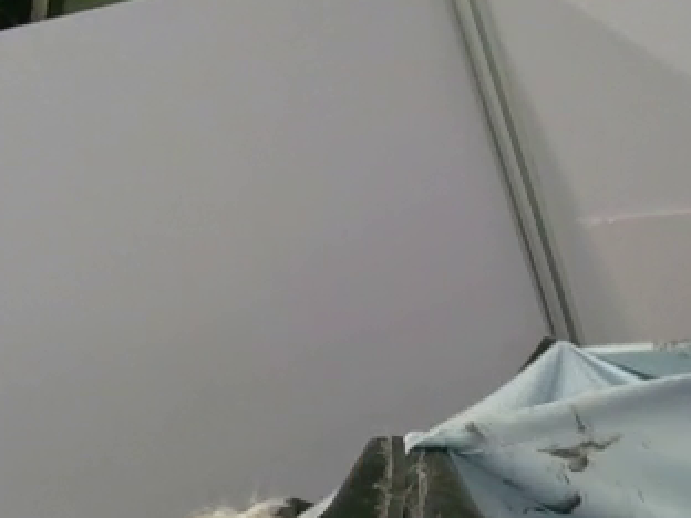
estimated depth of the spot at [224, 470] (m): 0.84
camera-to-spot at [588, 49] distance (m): 0.82
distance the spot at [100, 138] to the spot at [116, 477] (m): 0.31
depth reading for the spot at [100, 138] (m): 0.83
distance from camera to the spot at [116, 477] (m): 0.81
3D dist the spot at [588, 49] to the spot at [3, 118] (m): 0.53
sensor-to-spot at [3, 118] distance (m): 0.80
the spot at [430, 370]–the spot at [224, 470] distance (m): 0.24
